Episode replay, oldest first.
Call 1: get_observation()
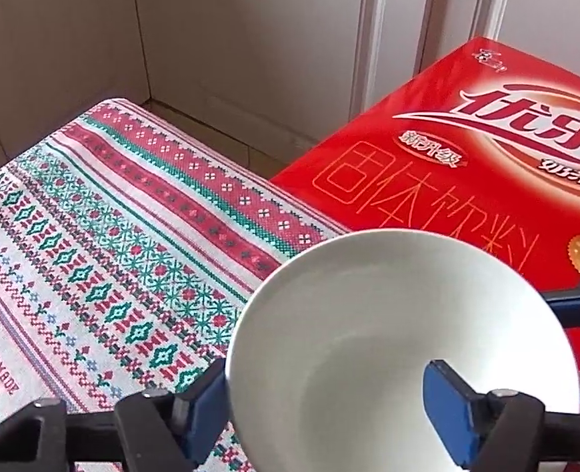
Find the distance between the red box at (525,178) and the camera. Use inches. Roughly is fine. 13 inches
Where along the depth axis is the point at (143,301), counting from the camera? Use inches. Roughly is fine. 10 inches
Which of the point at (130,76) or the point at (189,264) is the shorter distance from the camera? the point at (189,264)
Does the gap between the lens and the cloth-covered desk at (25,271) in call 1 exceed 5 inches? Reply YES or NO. YES
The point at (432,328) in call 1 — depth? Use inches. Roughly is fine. 7 inches
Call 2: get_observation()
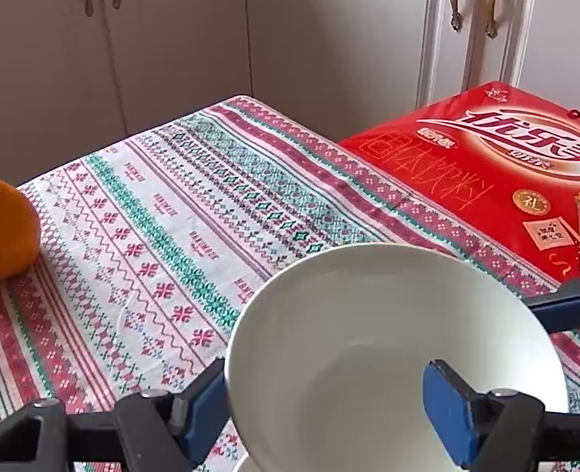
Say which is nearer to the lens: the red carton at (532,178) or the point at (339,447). the point at (339,447)
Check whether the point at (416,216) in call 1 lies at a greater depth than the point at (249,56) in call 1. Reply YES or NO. NO
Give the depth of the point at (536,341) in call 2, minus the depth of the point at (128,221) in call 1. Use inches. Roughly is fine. -5 inches
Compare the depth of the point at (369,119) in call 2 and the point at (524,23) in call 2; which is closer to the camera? the point at (524,23) in call 2
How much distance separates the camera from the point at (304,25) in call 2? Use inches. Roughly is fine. 41 inches
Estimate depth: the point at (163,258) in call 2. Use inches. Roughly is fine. 15 inches
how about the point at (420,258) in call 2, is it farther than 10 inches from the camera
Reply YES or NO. NO
